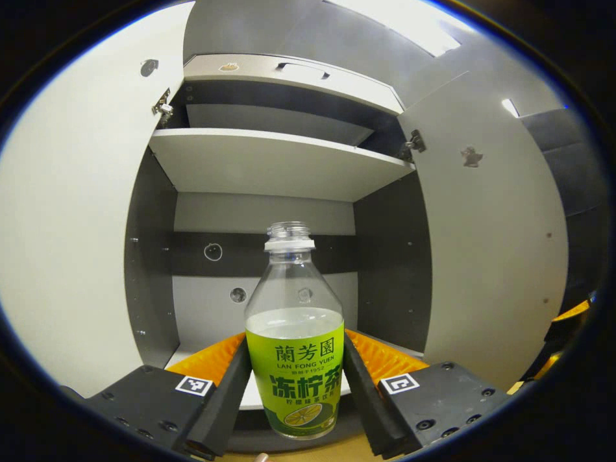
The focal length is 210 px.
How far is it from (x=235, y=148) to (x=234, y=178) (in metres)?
0.124

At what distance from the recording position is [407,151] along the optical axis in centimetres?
37.9

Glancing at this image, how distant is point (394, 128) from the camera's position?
0.411 m

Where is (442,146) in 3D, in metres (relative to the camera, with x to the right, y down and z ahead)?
(0.248, -0.175, 0.293)

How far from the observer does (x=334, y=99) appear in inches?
14.03

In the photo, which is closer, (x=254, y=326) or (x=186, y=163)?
(x=254, y=326)

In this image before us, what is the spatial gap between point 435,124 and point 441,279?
0.329 m

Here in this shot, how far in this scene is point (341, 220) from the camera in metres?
0.599

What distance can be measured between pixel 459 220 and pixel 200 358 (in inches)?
15.00

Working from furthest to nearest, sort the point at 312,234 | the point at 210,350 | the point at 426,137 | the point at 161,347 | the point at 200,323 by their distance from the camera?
the point at 312,234 → the point at 200,323 → the point at 426,137 → the point at 161,347 → the point at 210,350

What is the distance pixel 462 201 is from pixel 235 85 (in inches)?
18.50

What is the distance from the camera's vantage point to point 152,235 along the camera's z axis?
297mm

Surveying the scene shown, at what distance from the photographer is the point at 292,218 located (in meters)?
0.548

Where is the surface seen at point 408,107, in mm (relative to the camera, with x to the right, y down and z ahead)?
(248, -337, 374)

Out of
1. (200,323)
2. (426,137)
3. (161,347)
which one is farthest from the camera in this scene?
(200,323)

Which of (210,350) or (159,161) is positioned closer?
(210,350)

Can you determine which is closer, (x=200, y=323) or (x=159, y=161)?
(x=159, y=161)

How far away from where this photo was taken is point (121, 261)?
0.158 m

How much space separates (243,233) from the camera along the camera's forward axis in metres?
0.496

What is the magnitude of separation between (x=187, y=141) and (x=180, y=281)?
36.3cm

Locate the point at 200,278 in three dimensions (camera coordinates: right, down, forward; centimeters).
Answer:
(-25.6, 13.0, 44.0)

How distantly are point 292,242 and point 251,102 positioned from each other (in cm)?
41.3

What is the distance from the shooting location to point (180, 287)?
417mm
